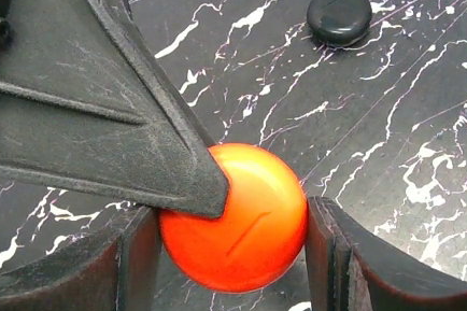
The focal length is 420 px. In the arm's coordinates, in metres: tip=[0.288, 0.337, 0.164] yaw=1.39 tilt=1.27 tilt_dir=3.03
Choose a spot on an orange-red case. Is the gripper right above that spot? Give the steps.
Orange-red case: at (235, 216)
Where the gripper would land: (236, 203)
Offset right in the picture ≈ 0.004 m
Offset up in the picture ≈ -0.008 m
Picture right, in the arm's axes = (cos(yaw), sin(yaw)) = (cos(1.39), sin(1.39)) = (0.180, 0.984)
Picture up, in the arm's axes = (-sin(yaw), cos(yaw)) = (-0.984, 0.180)
Move = offset right × picture right + offset up × picture up = 0.004 × (0.180, 0.984) + (-0.008) × (-0.984, 0.180) = (0.009, 0.002) m
Goal = tip + move = (0.288, 0.337) + (0.009, 0.002) = (0.297, 0.339) m
Length of the move = √(0.009² + 0.002²) = 0.009 m
Lined up (within 0.02 m)? 0.009 < 0.02, so yes
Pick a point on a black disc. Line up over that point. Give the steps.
Black disc: at (338, 14)
Where the gripper would land: (236, 203)
Offset right in the picture ≈ 0.049 m
Offset up in the picture ≈ 0.173 m
Picture right, in the arm's axes = (cos(yaw), sin(yaw)) = (cos(1.39), sin(1.39)) = (0.180, 0.984)
Picture up, in the arm's axes = (-sin(yaw), cos(yaw)) = (-0.984, 0.180)
Move = offset right × picture right + offset up × picture up = 0.049 × (0.180, 0.984) + 0.173 × (-0.984, 0.180) = (-0.161, 0.079) m
Goal = tip + move = (0.288, 0.337) + (-0.161, 0.079) = (0.127, 0.416) m
Length of the move = √((-0.161)² + 0.079²) = 0.179 m
Lined up to begin with (within 0.02 m)? 0.179 ≥ 0.02, so no
